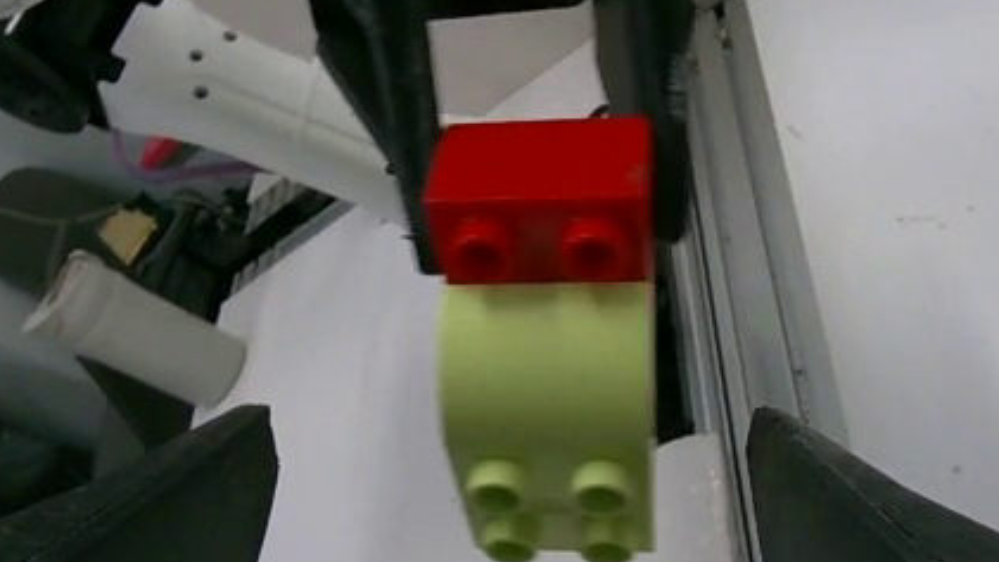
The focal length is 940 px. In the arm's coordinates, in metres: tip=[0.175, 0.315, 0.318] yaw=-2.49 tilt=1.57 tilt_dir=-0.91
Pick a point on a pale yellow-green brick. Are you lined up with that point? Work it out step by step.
Pale yellow-green brick: at (549, 420)
Going straight down, the gripper lands at: (508, 425)
Offset right in the image ≈ 0.011 m
Offset up in the image ≈ -0.004 m
Image right, in the arm's axes = (cos(yaw), sin(yaw)) = (cos(-2.49), sin(-2.49)) = (-0.795, -0.606)
Image up, in the arm's axes = (-sin(yaw), cos(yaw)) = (0.606, -0.795)
Move = offset right × image right + offset up × image up = 0.011 × (-0.795, -0.606) + (-0.004) × (0.606, -0.795) = (-0.011, -0.003) m
Target = tip + move = (0.175, 0.315) + (-0.011, -0.003) = (0.164, 0.312) m
Distance to move = √((-0.011)² + (-0.003)²) = 0.011 m
Lined up (within 0.02 m)? 0.011 < 0.02, so yes
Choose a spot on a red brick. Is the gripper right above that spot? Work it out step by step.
Red brick: at (544, 195)
Going straight down, the gripper lands at: (508, 425)
Offset right in the image ≈ 0.027 m
Offset up in the image ≈ 0.016 m
Image right, in the arm's axes = (cos(yaw), sin(yaw)) = (cos(-2.49), sin(-2.49)) = (-0.795, -0.606)
Image up, in the arm's axes = (-sin(yaw), cos(yaw)) = (0.606, -0.795)
Move = offset right × image right + offset up × image up = 0.027 × (-0.795, -0.606) + 0.016 × (0.606, -0.795) = (-0.012, -0.029) m
Target = tip + move = (0.175, 0.315) + (-0.012, -0.029) = (0.163, 0.286) m
Distance to move = √((-0.012)² + (-0.029)²) = 0.031 m
Lined up (within 0.02 m)? 0.031 ≥ 0.02, so no
